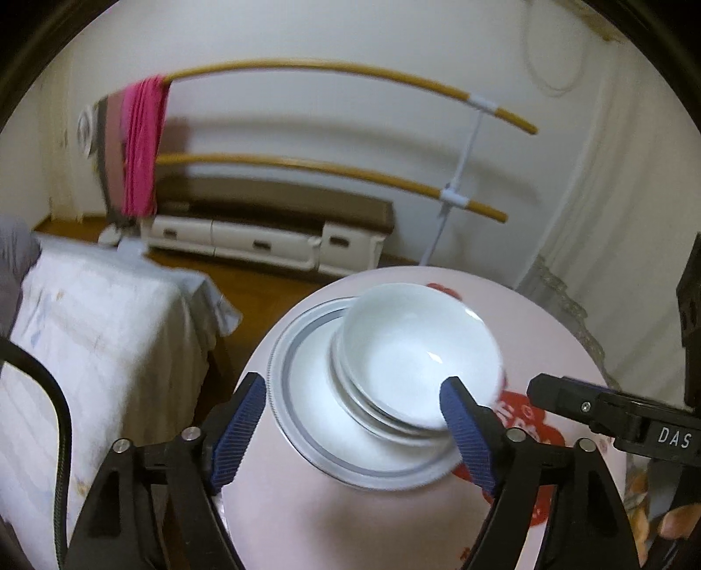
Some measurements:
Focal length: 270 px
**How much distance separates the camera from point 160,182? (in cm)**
It's roughly 126 centimetres from the lens.

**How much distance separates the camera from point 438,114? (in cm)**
It's roughly 106 centimetres from the lens.

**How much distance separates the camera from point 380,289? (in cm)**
It's roughly 22 centimetres from the lens.

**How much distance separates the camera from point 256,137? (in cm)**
It's roughly 121 centimetres from the lens.

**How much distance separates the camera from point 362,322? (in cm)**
It's roughly 21 centimetres from the lens.

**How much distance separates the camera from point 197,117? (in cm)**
It's roughly 110 centimetres from the lens.

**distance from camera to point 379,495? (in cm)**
The depth is 20 centimetres.

